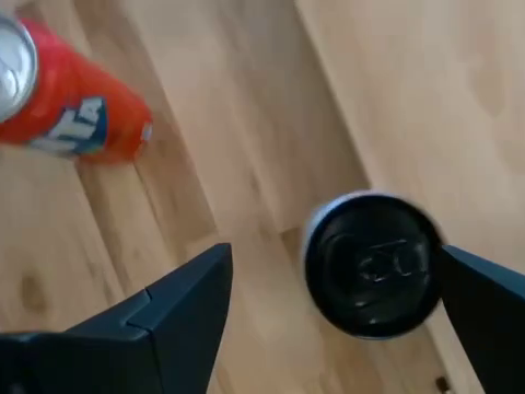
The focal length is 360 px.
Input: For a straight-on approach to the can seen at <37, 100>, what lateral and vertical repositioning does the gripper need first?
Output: 5.4 inches to the left; 1.6 inches up
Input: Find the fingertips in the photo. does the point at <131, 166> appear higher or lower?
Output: higher
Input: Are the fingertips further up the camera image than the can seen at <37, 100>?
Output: no
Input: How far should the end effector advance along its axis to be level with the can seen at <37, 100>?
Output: 2.9 inches
